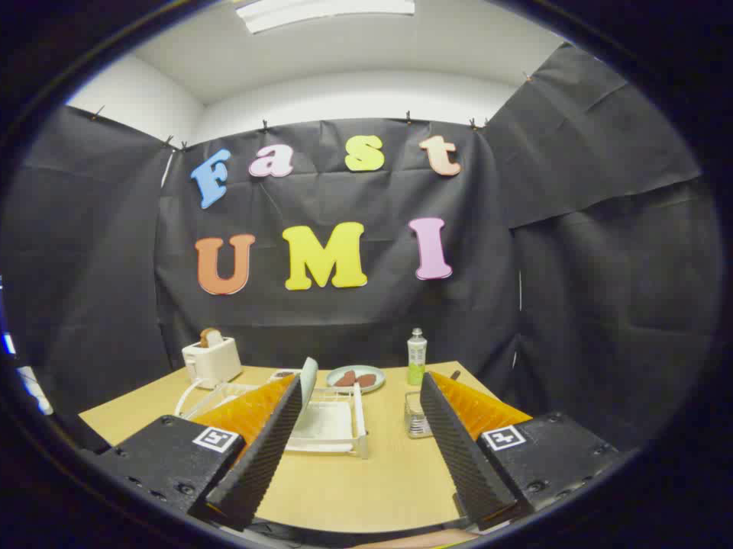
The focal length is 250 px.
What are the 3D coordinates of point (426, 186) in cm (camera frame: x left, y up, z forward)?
(-28.1, 47.4, 106.1)

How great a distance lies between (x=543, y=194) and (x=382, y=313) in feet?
2.998

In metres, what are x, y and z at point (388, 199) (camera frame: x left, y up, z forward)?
(-0.098, 0.388, 1.058)

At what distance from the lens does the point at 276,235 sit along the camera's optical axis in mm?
1017

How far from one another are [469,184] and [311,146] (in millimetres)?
802

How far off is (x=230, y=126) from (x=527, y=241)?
5.915 ft

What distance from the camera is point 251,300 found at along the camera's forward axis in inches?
38.94

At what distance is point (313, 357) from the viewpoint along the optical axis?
98.7 centimetres

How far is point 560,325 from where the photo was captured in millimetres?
716

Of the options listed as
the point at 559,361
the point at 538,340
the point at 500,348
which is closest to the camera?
the point at 559,361

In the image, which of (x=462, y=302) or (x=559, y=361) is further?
(x=462, y=302)

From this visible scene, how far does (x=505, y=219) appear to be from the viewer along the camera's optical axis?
40.65 inches

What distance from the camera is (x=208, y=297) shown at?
38.00 inches

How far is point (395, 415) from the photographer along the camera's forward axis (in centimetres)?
53.9

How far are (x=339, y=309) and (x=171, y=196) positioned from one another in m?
1.153

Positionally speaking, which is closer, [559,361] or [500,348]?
[559,361]

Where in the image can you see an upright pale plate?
(306, 383)

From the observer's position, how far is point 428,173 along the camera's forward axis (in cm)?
105.8
